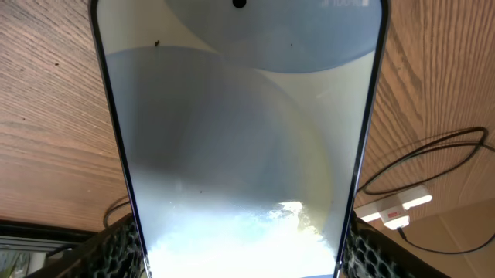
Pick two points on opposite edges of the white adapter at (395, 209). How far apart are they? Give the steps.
Real size ≈ 6.4 cm
Opposite edges: (390, 196), (401, 226)
Apparent size = sqrt((401 - 390)^2 + (226 - 196)^2) = 32 px
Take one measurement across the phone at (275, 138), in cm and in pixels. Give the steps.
Real size ≈ 7.1 cm
Opposite edges: (116, 138), (365, 138)
Apparent size = 365 - 116 = 249 px
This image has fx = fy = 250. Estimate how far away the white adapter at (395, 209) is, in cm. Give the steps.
Depth = focal length * real size / apparent size = 250 * 6.4 / 32 = 50.0 cm
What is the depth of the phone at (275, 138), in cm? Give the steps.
Depth = focal length * real size / apparent size = 250 * 7.1 / 249 = 7.1 cm
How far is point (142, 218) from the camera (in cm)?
8.2
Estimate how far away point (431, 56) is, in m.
0.214
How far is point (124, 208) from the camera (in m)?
0.348
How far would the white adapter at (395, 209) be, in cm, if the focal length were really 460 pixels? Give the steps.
Depth = focal length * real size / apparent size = 460 * 6.4 / 32 = 92.0 cm
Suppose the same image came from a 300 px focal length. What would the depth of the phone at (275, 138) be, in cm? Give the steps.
Depth = focal length * real size / apparent size = 300 * 7.1 / 249 = 8.6 cm
